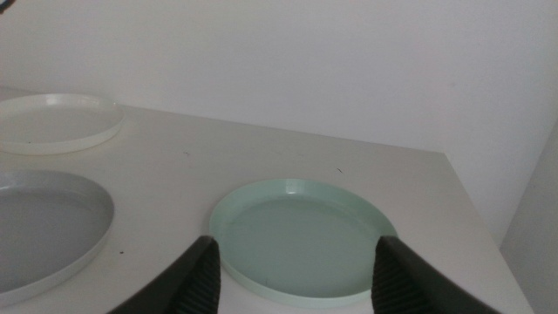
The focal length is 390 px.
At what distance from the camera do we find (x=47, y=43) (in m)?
0.647

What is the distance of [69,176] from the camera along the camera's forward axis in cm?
44.0

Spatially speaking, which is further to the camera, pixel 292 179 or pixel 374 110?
pixel 374 110

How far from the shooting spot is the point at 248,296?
13.20 inches

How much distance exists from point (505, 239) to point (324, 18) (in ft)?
1.626

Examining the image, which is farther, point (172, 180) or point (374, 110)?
point (374, 110)

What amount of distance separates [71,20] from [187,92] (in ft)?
0.685

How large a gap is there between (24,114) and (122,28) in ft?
0.630

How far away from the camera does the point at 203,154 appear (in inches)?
21.33

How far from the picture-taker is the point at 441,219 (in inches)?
18.56

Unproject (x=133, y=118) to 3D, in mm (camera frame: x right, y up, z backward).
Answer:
(-227, 59, -618)

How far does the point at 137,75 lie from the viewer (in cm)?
65.2

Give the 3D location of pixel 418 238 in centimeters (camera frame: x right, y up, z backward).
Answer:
(15.3, -9.0, -43.3)

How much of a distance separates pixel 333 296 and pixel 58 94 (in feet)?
1.730

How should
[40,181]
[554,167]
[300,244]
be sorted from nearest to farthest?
[300,244] → [40,181] → [554,167]

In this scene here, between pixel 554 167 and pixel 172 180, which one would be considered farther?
pixel 554 167

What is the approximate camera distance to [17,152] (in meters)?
0.488

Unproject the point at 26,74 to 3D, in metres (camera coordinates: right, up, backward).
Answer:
(-0.430, 0.139, -0.675)

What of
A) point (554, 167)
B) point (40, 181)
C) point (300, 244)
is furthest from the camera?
point (554, 167)

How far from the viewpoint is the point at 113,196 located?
435 millimetres

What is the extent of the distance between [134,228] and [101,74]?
37.1 centimetres

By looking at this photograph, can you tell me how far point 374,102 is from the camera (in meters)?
0.621

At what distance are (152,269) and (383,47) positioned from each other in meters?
0.439
